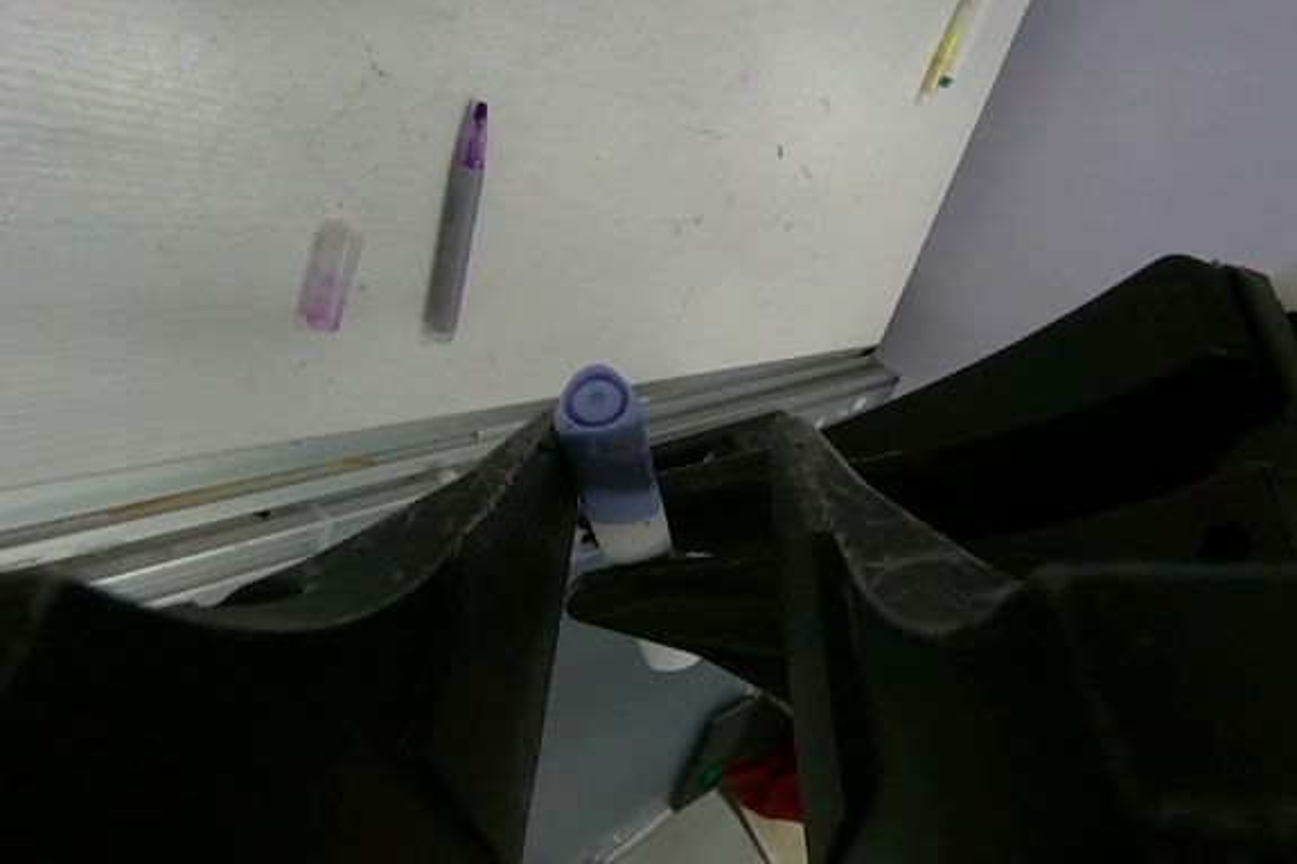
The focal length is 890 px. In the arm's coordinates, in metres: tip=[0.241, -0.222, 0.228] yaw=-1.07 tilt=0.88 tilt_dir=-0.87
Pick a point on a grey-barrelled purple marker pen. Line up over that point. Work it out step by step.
Grey-barrelled purple marker pen: pixel (468, 174)
Spot straight below the gripper: (126, 71)
Error right in the picture ≈ 0.098 m
Error up in the picture ≈ -0.077 m
Picture right, in the arm's axes = (cos(yaw), sin(yaw)) = (cos(-1.07), sin(-1.07)) = (0.480, -0.877)
Picture up, in the arm's axes = (-sin(yaw), cos(yaw)) = (0.877, 0.480)
Move = error right × picture right + error up × picture up = 0.098 × (0.480, -0.877) + (-0.077) × (0.877, 0.480) = (-0.020, -0.123) m
New position = tip + move = (0.241, -0.222) + (-0.020, -0.123) = (0.221, -0.345) m
Length of the move = √((-0.020)² + (-0.123)²) = 0.125 m
Already lined up (within 0.02 m)? 0.125 ≥ 0.02, so no
